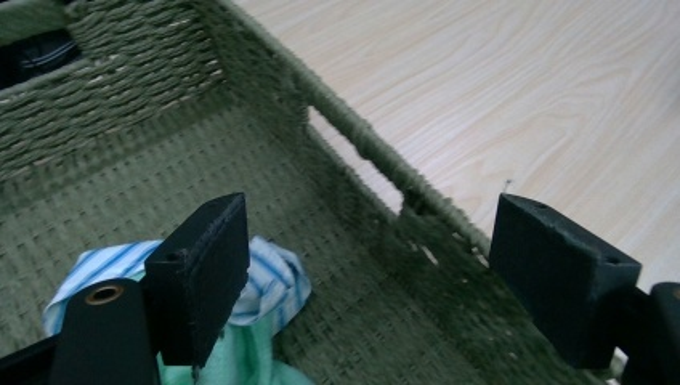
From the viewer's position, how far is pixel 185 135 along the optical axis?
298mm

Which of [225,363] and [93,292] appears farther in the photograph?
[225,363]

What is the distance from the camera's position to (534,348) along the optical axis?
0.459 feet

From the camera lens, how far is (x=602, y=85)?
13.23 inches

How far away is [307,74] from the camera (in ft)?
0.558

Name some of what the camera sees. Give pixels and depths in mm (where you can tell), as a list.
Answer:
- crumpled cloth (268, 276): 179 mm
- basket wall (353, 153)

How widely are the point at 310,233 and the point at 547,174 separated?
199 millimetres

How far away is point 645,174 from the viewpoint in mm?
282

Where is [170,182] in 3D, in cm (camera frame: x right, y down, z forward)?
(-13.2, -0.8, 27.3)

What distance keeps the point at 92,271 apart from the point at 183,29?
7.48 inches

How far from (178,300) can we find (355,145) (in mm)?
111

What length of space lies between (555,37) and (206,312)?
44.6cm

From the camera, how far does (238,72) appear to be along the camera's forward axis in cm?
27.1

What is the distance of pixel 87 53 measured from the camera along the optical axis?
0.803ft

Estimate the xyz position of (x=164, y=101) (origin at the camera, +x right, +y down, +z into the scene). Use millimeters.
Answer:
(-154, -80, 306)

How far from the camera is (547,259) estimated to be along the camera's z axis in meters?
0.077

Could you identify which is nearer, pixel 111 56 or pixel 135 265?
pixel 135 265
